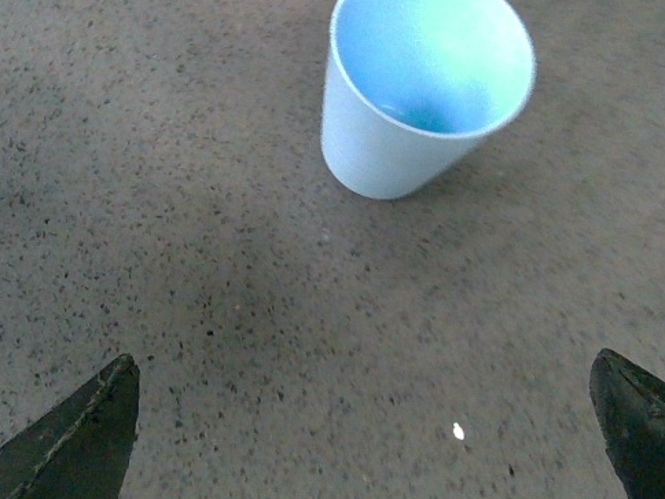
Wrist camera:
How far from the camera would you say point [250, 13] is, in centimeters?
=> 29.0 cm
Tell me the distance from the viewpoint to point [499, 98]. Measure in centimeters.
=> 21.1 cm
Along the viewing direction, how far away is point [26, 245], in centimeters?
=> 22.7 cm
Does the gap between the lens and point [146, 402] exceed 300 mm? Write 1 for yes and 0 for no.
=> 0
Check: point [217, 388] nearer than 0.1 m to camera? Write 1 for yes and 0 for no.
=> 0
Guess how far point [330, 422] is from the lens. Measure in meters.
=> 0.230 m
